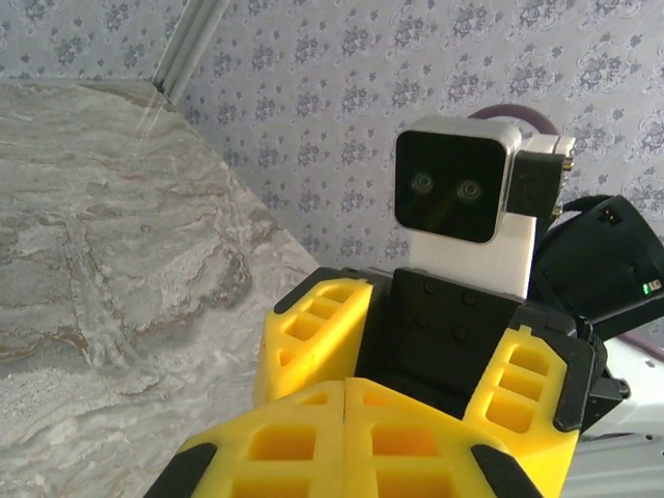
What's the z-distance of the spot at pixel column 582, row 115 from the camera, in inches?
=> roughly 21.8in
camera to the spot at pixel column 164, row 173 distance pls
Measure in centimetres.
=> roughly 61.4cm
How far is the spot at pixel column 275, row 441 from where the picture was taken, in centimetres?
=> roughly 7.1cm
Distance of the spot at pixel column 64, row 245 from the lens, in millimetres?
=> roughly 443mm
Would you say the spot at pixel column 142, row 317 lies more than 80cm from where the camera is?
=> no
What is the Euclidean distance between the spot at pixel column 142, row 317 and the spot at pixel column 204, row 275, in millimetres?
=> roughly 109mm
